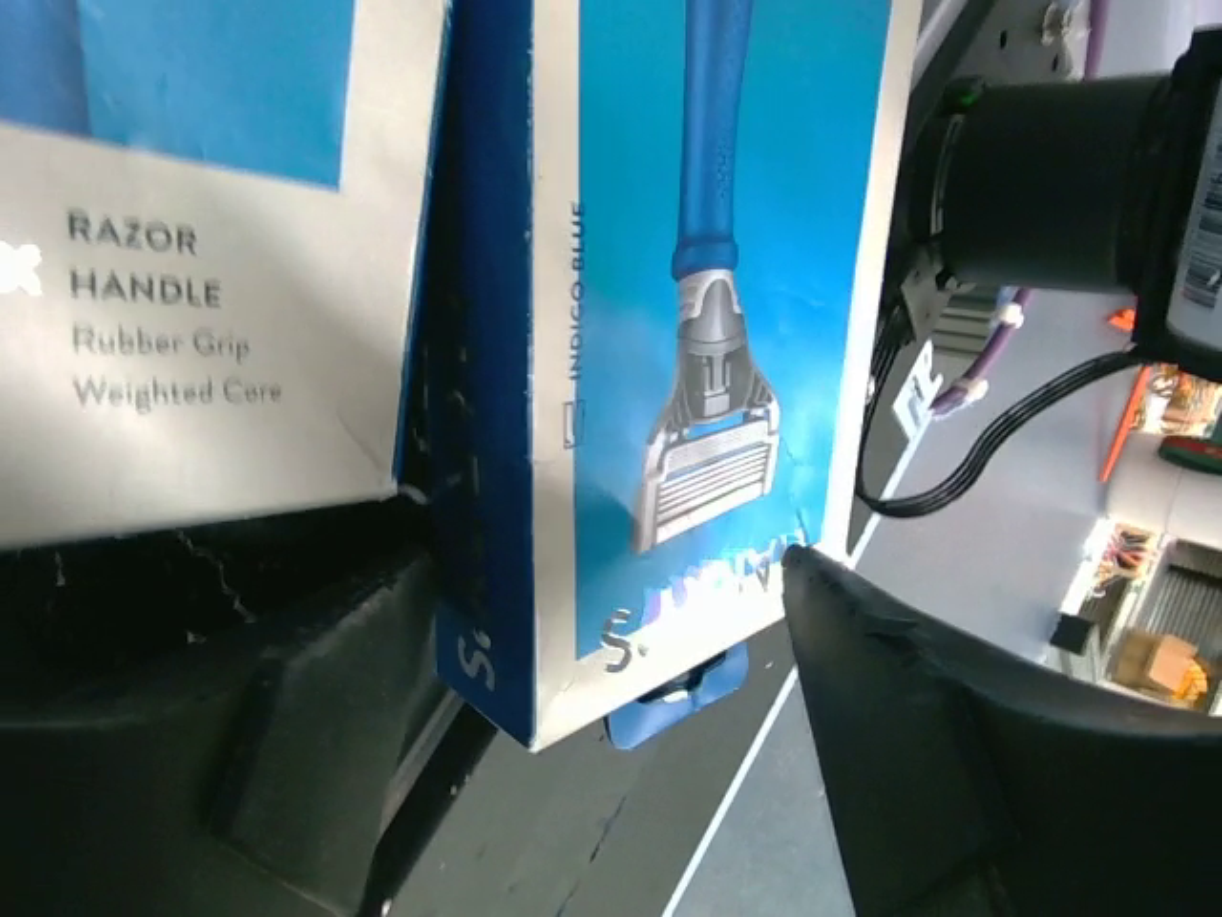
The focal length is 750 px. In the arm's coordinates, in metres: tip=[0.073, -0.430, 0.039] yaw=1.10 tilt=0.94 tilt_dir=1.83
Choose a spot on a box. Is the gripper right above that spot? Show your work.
Box: pixel (669, 172)
Where the gripper would land: (604, 562)
Gap right in the image ≈ 0.010 m
Gap up in the image ≈ 0.073 m
Image right, in the arm's axes = (cos(yaw), sin(yaw)) = (cos(1.10), sin(1.10)) = (0.454, 0.891)
Image up, in the arm's axes = (-sin(yaw), cos(yaw)) = (-0.891, 0.454)
Move = gap right × image right + gap up × image up = 0.010 × (0.454, 0.891) + 0.073 × (-0.891, 0.454) = (-0.061, 0.042) m
New position = tip + move = (0.073, -0.430) + (-0.061, 0.042) = (0.012, -0.388) m
Distance to move = √((-0.061)² + 0.042²) = 0.074 m
Lined up (within 0.02 m)? 0.074 ≥ 0.02, so no
